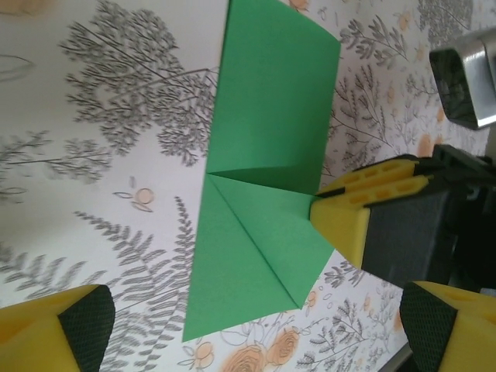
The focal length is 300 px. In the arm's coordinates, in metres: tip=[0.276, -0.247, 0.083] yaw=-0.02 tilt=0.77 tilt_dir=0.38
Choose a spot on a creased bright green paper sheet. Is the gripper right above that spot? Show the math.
Creased bright green paper sheet: at (260, 253)
Where the gripper would land: (160, 240)
Offset right in the image ≈ 0.066 m
Offset up in the image ≈ -0.026 m
Image right, in the arm's axes = (cos(yaw), sin(yaw)) = (cos(-0.02), sin(-0.02)) = (1.000, -0.020)
Image up, in the arm's axes = (-sin(yaw), cos(yaw)) = (0.020, 1.000)
Move = offset right * image right + offset up * image up = 0.066 * (1.000, -0.020) + (-0.026) * (0.020, 1.000) = (0.065, -0.027) m
New position = tip + move = (0.276, -0.247) + (0.065, -0.027) = (0.341, -0.274) m
Length of the move = sqrt(0.065^2 + (-0.027)^2) = 0.070 m
Lined up (within 0.02 m)? 0.070 >= 0.02, so no
